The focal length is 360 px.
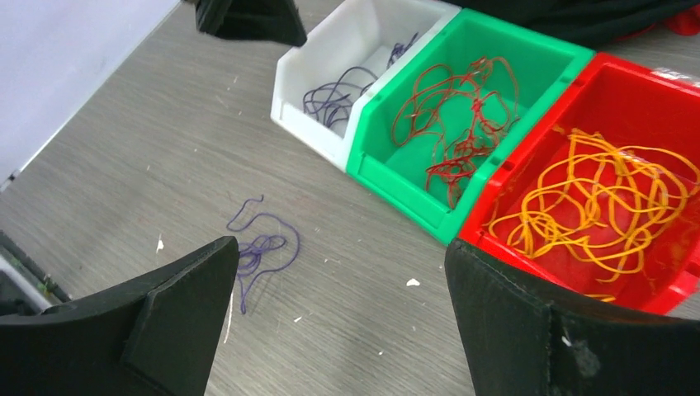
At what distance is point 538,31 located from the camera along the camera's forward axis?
14.26 inches

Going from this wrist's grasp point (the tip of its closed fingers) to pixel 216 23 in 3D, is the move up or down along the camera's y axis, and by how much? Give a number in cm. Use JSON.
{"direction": "up", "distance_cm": 13.4}

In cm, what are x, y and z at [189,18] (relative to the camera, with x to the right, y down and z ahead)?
(-26.4, -31.1, 59.9)

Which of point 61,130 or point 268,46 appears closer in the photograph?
point 268,46

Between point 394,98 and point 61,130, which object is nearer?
point 394,98

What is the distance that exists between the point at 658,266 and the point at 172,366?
0.895 feet

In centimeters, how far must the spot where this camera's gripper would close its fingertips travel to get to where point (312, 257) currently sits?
19.6

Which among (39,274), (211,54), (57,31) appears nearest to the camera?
(39,274)

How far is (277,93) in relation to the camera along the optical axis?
0.38m

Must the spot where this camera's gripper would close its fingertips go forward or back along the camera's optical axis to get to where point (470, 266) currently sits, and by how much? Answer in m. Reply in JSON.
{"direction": "back", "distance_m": 0.029}

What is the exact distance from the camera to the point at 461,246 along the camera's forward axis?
0.431 feet

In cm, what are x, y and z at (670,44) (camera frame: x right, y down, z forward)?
(31.4, -15.3, 34.2)

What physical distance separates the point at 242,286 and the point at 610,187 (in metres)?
0.33

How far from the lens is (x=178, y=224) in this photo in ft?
1.32

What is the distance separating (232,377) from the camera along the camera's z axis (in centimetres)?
30.9

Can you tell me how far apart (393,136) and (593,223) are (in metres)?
0.18

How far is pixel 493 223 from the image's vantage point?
284 millimetres

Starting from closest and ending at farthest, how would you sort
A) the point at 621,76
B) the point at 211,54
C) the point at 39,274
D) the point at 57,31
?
the point at 621,76 → the point at 39,274 → the point at 211,54 → the point at 57,31

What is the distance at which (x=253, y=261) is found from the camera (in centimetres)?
35.5

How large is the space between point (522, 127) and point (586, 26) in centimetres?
17.3

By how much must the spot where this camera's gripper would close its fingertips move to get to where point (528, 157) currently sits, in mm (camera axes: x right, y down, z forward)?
(133, -50, 104)

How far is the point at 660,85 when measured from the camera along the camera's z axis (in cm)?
24.7

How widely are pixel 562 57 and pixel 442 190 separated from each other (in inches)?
5.57

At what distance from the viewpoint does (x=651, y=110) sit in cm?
26.3

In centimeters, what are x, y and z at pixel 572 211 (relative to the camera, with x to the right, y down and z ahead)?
(18.3, 0.7, 28.6)

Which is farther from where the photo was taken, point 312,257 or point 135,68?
point 135,68

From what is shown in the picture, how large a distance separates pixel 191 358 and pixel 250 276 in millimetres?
247
